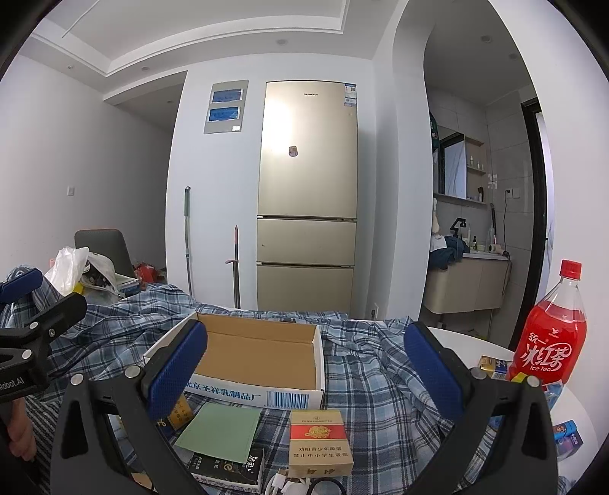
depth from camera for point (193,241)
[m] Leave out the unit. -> 1.734
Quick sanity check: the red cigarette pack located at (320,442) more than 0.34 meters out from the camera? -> No
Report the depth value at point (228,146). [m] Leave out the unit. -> 1.621
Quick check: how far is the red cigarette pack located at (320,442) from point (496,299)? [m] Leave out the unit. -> 1.853
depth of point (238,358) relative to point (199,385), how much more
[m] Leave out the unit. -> 0.108
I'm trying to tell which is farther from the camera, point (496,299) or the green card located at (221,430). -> point (496,299)
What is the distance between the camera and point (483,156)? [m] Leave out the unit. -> 1.545
